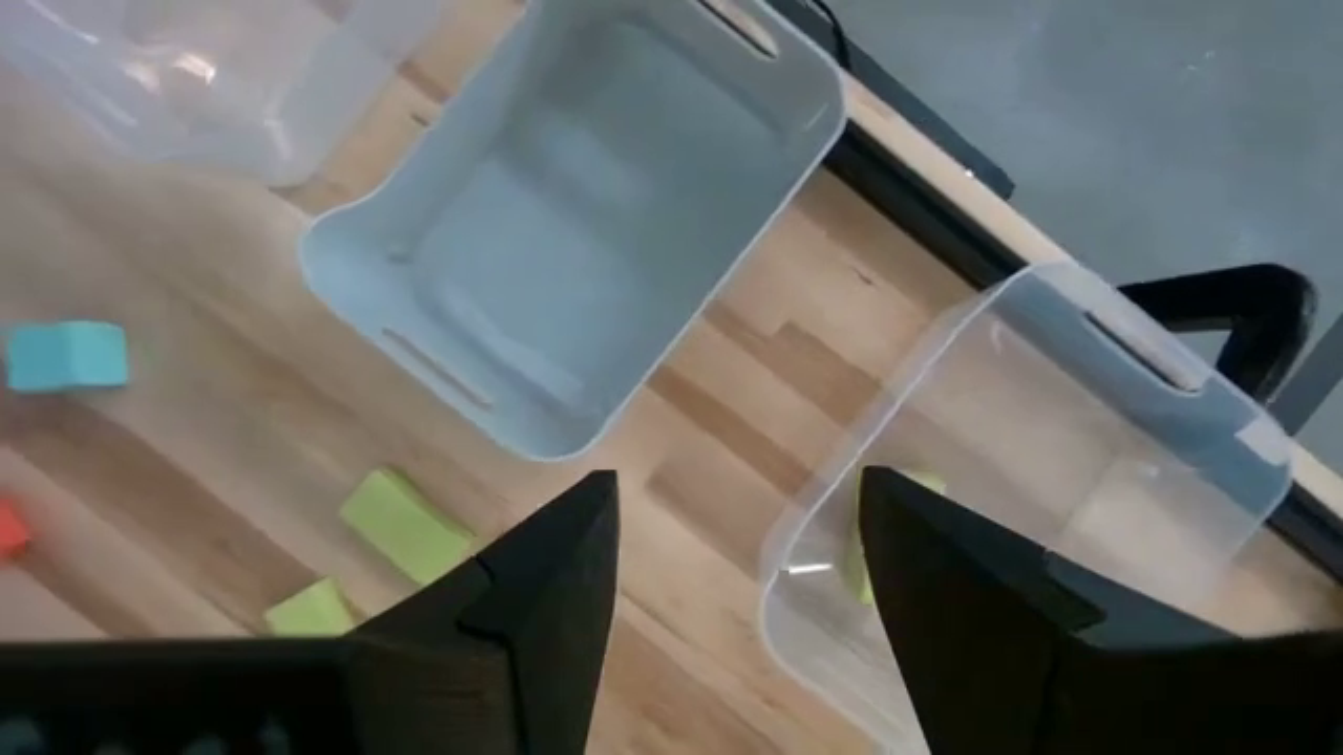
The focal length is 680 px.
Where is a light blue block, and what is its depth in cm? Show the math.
Location: (64, 355)
Edge pixels: (64, 324), (69, 389)
Size in pixels = √((69 - 64)² + (389 - 324)²) = 65 px
Real size ≈ 3.1 cm
Depth = focal length · real size / size in pixels = 680 · 3.1 / 65 = 32.4 cm
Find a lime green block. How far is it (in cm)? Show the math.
Location: (422, 542)
Edge pixels: (385, 554), (427, 502)
Size in pixels = √((427 - 385)² + (554 - 502)²) = 67 px
Real size ≈ 3.3 cm
Depth = focal length · real size / size in pixels = 680 · 3.3 / 67 = 33.5 cm
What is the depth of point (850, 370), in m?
0.350
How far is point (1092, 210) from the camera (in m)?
1.223
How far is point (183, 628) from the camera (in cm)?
34.5
